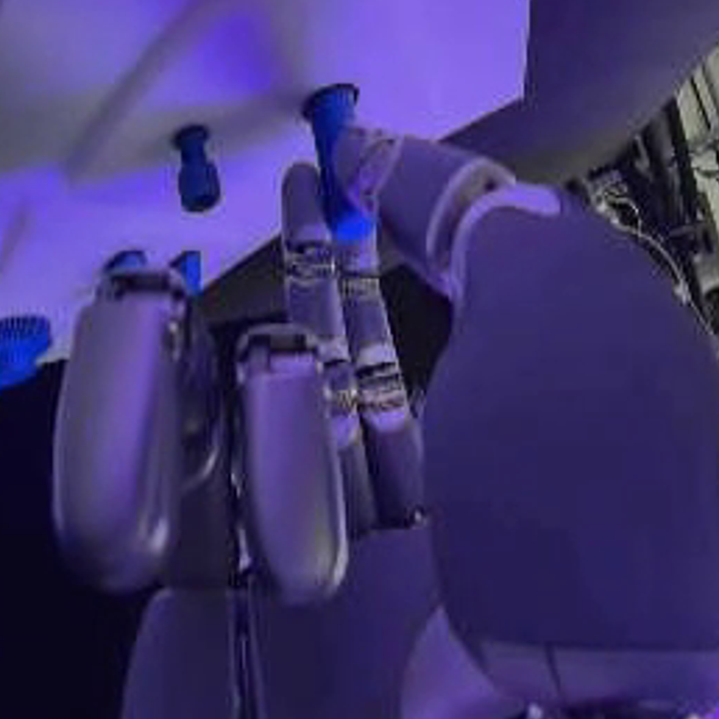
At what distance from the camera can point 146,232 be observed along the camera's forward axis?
161mm

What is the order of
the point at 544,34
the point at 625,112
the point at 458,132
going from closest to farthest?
the point at 544,34, the point at 458,132, the point at 625,112

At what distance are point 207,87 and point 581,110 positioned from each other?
0.937 ft

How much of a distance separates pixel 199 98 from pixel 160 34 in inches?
1.06

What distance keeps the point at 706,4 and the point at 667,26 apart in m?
0.030

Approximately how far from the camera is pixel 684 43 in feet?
0.519

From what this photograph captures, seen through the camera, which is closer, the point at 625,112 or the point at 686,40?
the point at 686,40

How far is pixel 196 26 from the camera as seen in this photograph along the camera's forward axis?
77mm

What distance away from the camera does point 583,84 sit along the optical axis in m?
0.197

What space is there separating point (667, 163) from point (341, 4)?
1.861 feet

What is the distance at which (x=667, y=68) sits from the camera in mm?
193

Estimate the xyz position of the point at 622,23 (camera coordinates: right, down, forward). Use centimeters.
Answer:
(13.5, -14.4, 13.3)

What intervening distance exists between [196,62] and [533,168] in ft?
1.253

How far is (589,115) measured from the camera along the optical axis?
0.257 meters

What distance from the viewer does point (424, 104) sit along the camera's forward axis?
0.528ft

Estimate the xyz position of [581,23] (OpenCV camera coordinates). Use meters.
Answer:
(0.102, -0.130, 0.129)

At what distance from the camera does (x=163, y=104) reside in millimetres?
95

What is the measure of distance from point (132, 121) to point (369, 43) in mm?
78

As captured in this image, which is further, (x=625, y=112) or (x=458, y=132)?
(x=625, y=112)

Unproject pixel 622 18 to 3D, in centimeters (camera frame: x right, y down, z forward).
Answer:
(13.0, -14.2, 12.8)

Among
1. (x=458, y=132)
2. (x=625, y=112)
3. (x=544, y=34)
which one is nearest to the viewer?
(x=544, y=34)

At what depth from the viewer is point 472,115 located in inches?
7.55
